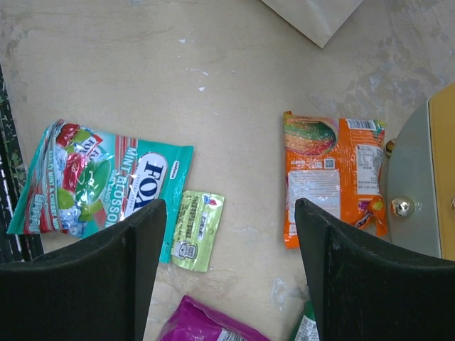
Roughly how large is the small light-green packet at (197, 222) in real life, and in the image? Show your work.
True size ≈ 8.8 cm
Endpoints: (188, 268), (204, 193)
Apparent size = √((204 − 188)² + (268 − 193)²) = 77 px
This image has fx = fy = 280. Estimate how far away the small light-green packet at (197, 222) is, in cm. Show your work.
Depth = focal length × true size ÷ apparent size = 280 × 8.8 ÷ 77 = 32.0 cm
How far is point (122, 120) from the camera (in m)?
0.35
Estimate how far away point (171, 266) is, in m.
0.33
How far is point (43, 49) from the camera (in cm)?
35.1
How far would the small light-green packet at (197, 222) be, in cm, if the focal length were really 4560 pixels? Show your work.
Depth = focal length × true size ÷ apparent size = 4560 × 8.8 ÷ 77 = 521.1 cm
